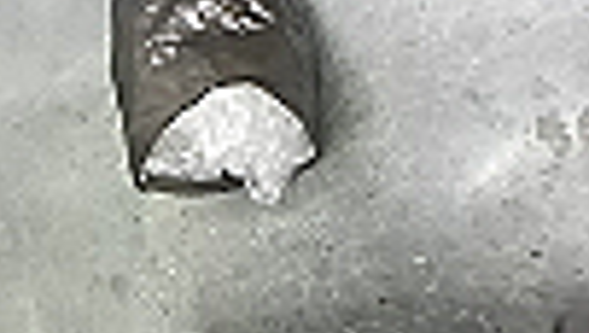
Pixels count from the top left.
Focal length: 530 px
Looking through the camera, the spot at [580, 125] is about 0.60 m away.
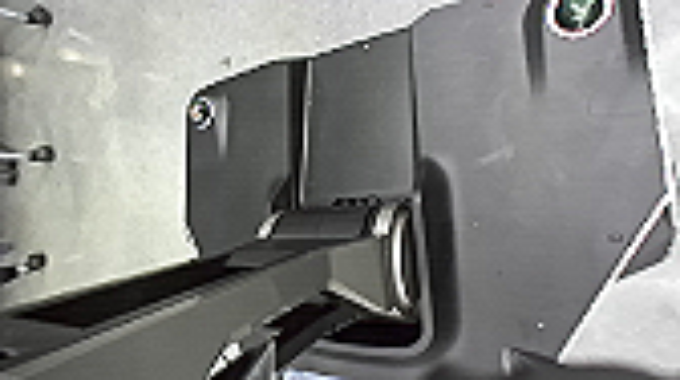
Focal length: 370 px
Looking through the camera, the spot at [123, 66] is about 1.14 m away.
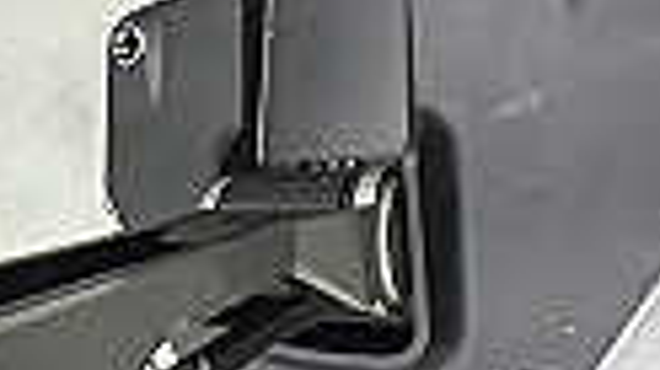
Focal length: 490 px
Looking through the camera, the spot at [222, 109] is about 0.54 m away.
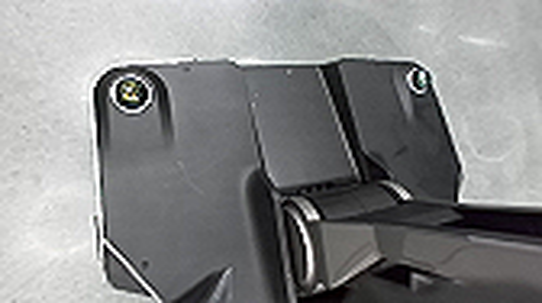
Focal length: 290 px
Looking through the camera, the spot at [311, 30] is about 0.89 m away.
